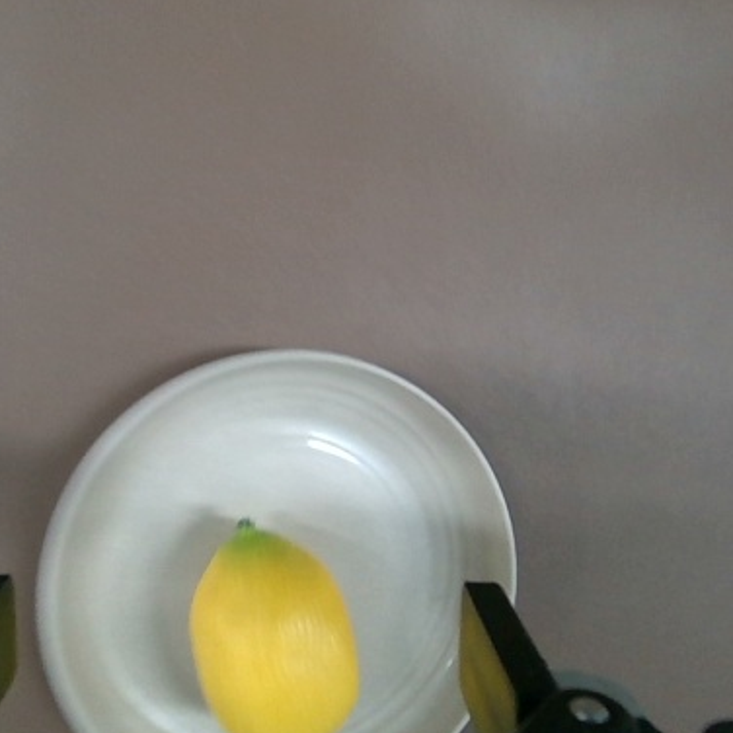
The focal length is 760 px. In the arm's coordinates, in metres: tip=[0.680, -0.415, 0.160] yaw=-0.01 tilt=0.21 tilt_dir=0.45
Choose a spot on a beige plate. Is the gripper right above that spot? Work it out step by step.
Beige plate: pixel (108, 539)
Spot straight below the gripper: (192, 485)
Error right in the image: about -0.035 m
Error up in the image: about -0.019 m
Image right, in the arm's axes = (cos(yaw), sin(yaw)) = (cos(-0.01), sin(-0.01)) = (1.000, -0.010)
Image up, in the arm's axes = (-sin(yaw), cos(yaw)) = (0.010, 1.000)
Move = error right * image right + error up * image up = -0.035 * (1.000, -0.010) + (-0.019) * (0.010, 1.000) = (-0.035, -0.019) m
New position = tip + move = (0.680, -0.415) + (-0.035, -0.019) = (0.645, -0.434) m
Length of the move = sqrt((-0.035)^2 + (-0.019)^2) = 0.040 m
Lined up (within 0.02 m)? 0.040 >= 0.02, so no
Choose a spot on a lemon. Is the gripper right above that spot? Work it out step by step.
Lemon: pixel (273, 646)
Spot straight below the gripper: (192, 485)
Error right in the image: about 0.023 m
Error up in the image: about -0.047 m
Image right, in the arm's axes = (cos(yaw), sin(yaw)) = (cos(-0.01), sin(-0.01)) = (1.000, -0.010)
Image up, in the arm's axes = (-sin(yaw), cos(yaw)) = (0.010, 1.000)
Move = error right * image right + error up * image up = 0.023 * (1.000, -0.010) + (-0.047) * (0.010, 1.000) = (0.023, -0.047) m
New position = tip + move = (0.680, -0.415) + (0.023, -0.047) = (0.703, -0.462) m
Length of the move = sqrt(0.023^2 + (-0.047)^2) = 0.052 m
Lined up (within 0.02 m)? 0.052 >= 0.02, so no
